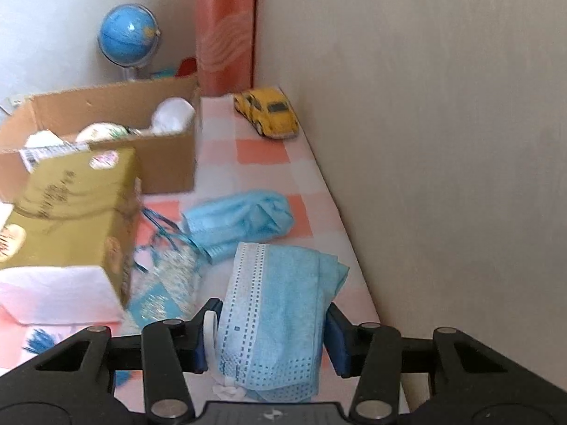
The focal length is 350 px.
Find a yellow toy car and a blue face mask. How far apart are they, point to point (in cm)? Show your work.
Yellow toy car: at (265, 107), depth ≈ 39.4 cm
Blue face mask: at (218, 225), depth ≈ 24.6 cm
Difference in the image plane ≈ 14.3 cm
Depth difference = 39.4 - 24.6 = 14.8 cm
Total distance = √(difference in the image plane² + depth difference²) = √(14.3² + 14.8²) = 20.6 cm
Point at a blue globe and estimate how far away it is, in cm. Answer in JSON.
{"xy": [128, 36], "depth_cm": 88.6}
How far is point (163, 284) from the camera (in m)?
0.212
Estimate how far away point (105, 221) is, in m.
0.199
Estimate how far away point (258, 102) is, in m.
0.401
